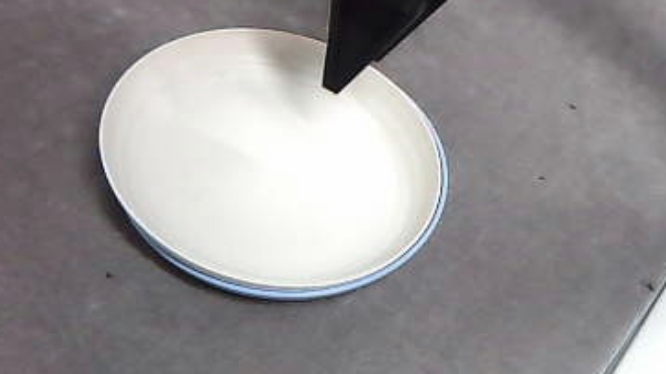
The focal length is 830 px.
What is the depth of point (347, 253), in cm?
50.7
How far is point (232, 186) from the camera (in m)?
0.52
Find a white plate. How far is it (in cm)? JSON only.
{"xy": [274, 186], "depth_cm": 52.6}
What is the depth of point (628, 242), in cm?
57.2
